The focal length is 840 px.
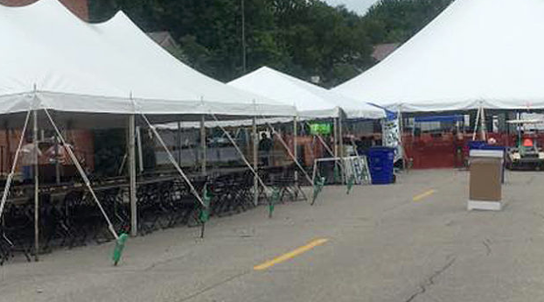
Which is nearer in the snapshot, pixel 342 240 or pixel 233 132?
pixel 342 240

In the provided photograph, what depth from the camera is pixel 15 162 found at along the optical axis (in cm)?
1098

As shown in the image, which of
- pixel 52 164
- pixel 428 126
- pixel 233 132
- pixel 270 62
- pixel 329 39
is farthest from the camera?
pixel 329 39

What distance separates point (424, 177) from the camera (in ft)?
85.6

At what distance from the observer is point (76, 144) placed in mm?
28805

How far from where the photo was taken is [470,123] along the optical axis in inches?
1544

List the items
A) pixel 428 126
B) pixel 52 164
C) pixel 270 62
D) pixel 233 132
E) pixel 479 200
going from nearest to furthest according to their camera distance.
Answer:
pixel 479 200
pixel 52 164
pixel 233 132
pixel 428 126
pixel 270 62

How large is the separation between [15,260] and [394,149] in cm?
1608

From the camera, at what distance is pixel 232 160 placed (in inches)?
964

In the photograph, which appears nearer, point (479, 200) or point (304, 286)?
point (304, 286)

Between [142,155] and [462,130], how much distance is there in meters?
19.0

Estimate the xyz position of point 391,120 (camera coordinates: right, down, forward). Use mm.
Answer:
(4277, -1094, 29789)

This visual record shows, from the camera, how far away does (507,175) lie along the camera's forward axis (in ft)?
84.6

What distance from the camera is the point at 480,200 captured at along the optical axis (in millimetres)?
15496

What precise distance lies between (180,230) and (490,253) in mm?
5663

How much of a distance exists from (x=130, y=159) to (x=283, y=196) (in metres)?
7.16

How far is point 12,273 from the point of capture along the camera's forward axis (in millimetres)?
10327

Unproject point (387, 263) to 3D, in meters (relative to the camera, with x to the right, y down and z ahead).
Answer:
(1.37, 1.32, 9.89)

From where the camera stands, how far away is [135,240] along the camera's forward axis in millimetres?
13065

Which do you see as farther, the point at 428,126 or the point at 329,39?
the point at 329,39

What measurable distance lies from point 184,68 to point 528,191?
343 inches

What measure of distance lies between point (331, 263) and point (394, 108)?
67.0 feet

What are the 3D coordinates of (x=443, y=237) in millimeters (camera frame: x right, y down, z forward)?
(2476, 1249, 11994)
